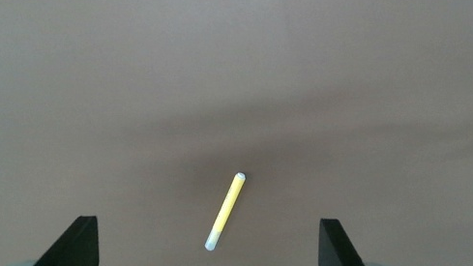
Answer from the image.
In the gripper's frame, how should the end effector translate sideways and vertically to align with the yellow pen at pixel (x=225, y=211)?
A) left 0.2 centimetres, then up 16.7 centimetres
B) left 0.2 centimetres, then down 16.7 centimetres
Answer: B)
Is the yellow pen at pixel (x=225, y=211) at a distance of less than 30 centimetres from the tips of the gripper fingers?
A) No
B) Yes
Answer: A)
